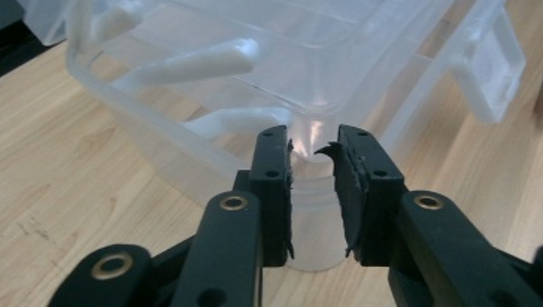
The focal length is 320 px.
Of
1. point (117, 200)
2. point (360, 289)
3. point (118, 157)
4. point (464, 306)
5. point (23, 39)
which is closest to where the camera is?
point (464, 306)

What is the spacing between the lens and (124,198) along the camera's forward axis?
0.808 ft

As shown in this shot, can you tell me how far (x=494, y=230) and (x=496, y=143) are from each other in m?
0.074

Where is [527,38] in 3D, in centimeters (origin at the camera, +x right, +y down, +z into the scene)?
(25.4, -11.5, 30.6)

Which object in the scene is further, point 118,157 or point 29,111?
point 29,111

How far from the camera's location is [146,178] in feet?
0.841

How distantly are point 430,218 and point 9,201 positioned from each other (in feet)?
1.001

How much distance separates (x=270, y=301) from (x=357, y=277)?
53 millimetres

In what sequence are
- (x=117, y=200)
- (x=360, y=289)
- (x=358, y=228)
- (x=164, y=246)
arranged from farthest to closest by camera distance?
(x=117, y=200) → (x=164, y=246) → (x=360, y=289) → (x=358, y=228)

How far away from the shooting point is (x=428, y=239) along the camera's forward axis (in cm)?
5.9

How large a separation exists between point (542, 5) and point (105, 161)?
0.467 m

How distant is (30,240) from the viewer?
234 mm

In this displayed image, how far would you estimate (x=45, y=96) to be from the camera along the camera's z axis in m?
0.340

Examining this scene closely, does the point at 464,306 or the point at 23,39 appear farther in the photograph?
the point at 23,39

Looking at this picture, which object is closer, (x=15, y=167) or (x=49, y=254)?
(x=49, y=254)

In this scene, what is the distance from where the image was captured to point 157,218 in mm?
232

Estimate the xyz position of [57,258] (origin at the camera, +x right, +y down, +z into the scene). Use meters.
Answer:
(-0.143, 0.071, 0.223)

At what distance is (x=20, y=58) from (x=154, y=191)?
188.1 cm

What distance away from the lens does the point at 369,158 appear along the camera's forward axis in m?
0.086

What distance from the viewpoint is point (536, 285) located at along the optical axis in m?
0.055

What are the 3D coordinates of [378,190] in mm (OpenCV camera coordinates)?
(26, 9, 77)

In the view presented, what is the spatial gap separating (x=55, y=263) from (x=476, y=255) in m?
0.250

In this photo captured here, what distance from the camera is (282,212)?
0.267 ft
